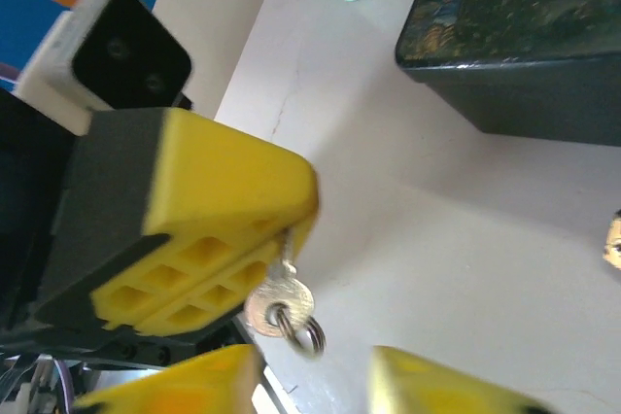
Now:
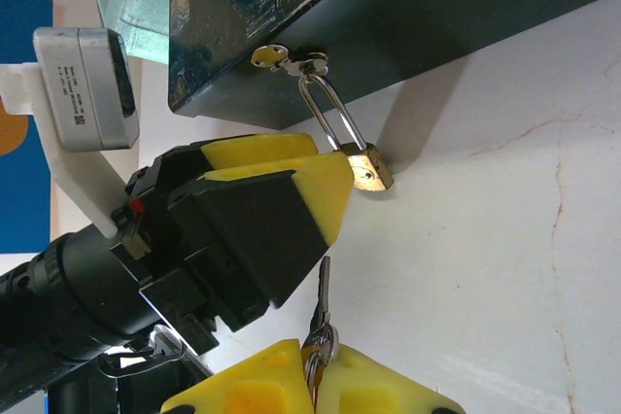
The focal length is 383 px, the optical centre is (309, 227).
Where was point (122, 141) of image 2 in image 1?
moved
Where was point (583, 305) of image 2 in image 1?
out of view
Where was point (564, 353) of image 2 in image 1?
out of view
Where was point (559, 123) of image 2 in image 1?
out of view
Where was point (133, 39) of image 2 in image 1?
out of view
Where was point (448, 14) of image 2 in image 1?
out of view
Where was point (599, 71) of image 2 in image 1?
out of view
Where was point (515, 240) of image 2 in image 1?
out of view
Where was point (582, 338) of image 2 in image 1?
out of view
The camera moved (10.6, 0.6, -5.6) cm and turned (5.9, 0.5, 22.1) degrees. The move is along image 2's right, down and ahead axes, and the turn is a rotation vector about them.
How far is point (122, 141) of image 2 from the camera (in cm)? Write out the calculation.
Same point in image 1: it moved, so can't triangulate
Estimated depth ≈ 14.2 cm
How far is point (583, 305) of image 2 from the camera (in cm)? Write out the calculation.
Same point in image 1: out of view, so can't triangulate
Estimated depth ≈ 14.0 cm
